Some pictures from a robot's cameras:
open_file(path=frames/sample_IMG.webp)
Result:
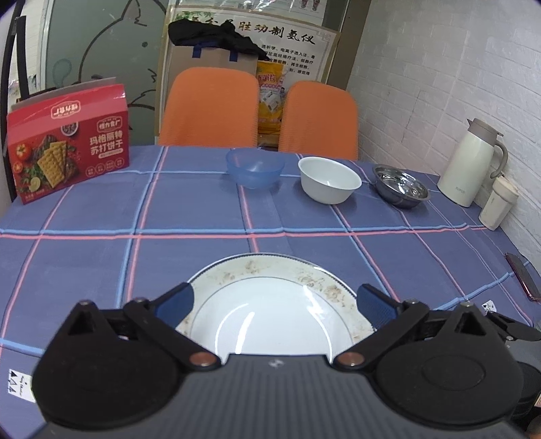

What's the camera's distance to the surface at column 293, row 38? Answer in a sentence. Measured from the camera, the surface at column 293, row 38 is 107.0 centimeters away.
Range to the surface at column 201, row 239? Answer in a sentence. From the lens, the surface at column 201, row 239 is about 29.1 centimeters away.
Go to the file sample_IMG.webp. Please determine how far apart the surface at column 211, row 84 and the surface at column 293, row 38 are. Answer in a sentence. The Euclidean distance from the surface at column 211, row 84 to the surface at column 293, row 38 measures 65.2 centimeters.
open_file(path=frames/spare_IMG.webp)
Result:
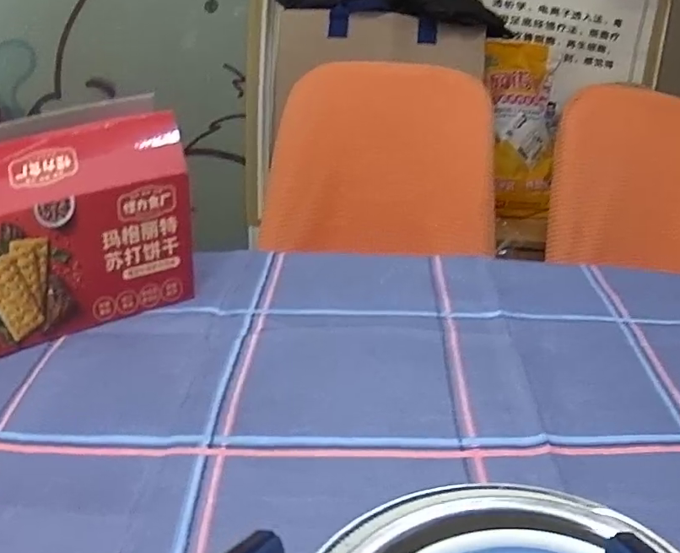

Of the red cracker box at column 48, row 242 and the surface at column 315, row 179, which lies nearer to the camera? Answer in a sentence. Of the red cracker box at column 48, row 242 and the surface at column 315, row 179, the shallower in depth is the red cracker box at column 48, row 242.
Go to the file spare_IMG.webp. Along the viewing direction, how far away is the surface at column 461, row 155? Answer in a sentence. The estimated depth of the surface at column 461, row 155 from the camera is 93.4 centimeters.
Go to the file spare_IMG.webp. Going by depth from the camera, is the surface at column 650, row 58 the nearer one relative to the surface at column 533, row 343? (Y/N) N
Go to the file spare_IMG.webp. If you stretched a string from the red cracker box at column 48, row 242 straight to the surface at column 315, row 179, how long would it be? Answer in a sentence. The Euclidean distance from the red cracker box at column 48, row 242 to the surface at column 315, row 179 measures 58.4 centimeters.
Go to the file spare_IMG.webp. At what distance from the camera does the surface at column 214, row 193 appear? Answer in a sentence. Looking through the camera, the surface at column 214, row 193 is about 154.6 centimeters away.
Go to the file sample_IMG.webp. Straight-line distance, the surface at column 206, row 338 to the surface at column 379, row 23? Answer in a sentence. The distance of the surface at column 206, row 338 from the surface at column 379, row 23 is about 149.1 centimeters.
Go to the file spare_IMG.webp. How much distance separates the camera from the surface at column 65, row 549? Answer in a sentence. Relative to the camera, the surface at column 65, row 549 sits at a depth of 26.9 centimeters.
